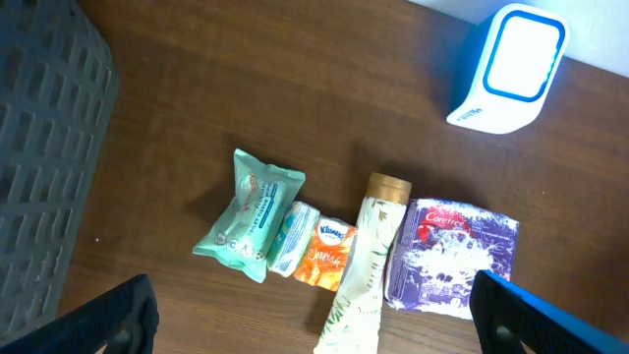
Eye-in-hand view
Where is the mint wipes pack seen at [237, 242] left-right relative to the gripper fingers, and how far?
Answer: left: 3.1 in
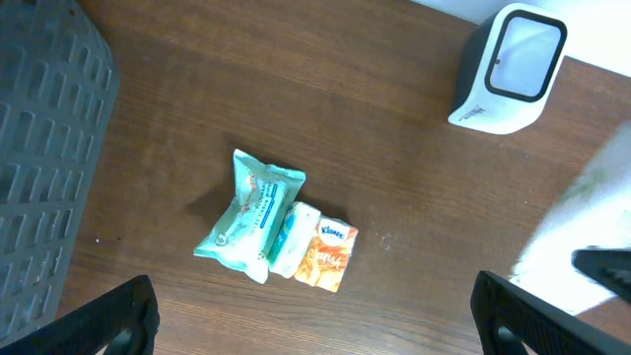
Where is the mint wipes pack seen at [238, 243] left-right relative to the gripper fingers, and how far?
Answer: left: 3.1 in
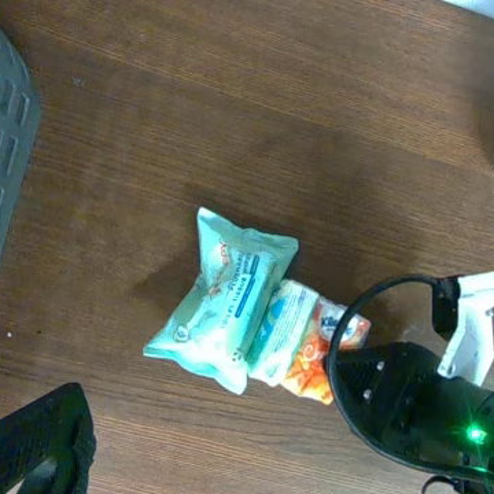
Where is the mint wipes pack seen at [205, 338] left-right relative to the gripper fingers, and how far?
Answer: left: 3.1 in
